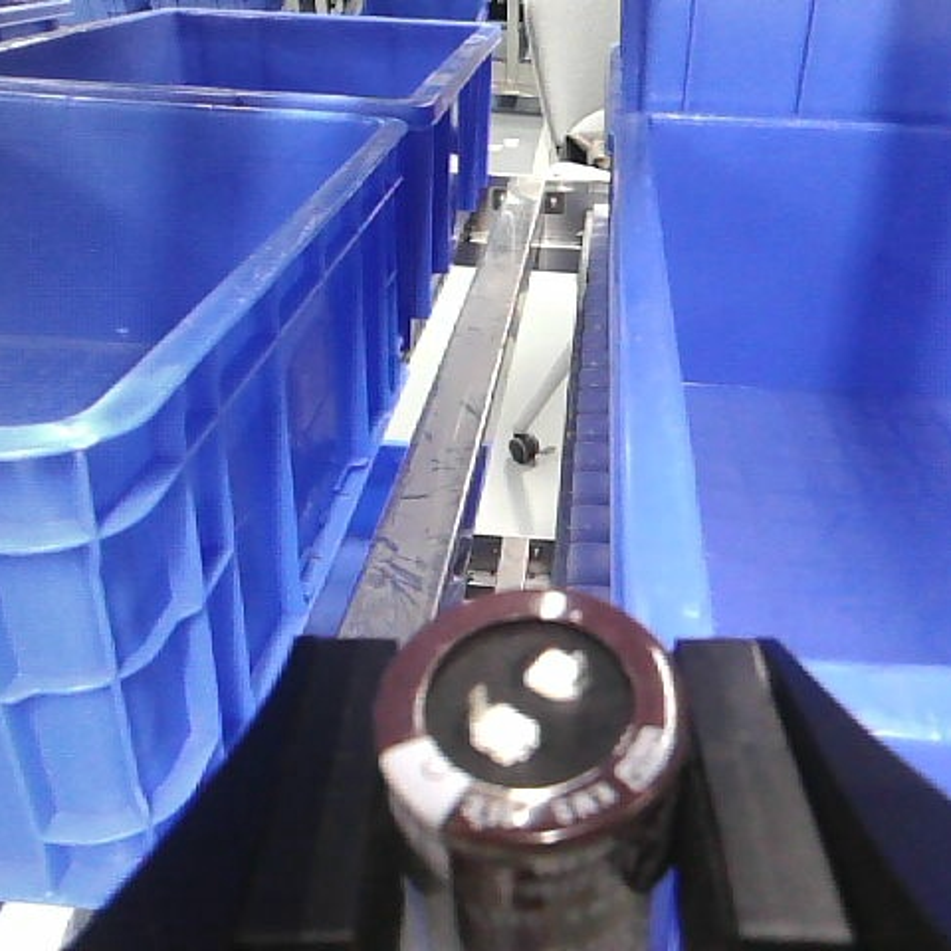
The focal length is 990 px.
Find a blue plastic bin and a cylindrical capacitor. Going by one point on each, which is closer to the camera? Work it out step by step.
Blue plastic bin: at (149, 48), depth ≈ 94.5 cm
Cylindrical capacitor: at (531, 734), depth ≈ 9.2 cm
Compare the depths: 9.2 < 94.5
Answer: cylindrical capacitor
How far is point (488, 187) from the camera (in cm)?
115.7
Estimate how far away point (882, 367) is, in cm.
59.1
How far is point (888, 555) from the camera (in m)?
0.465
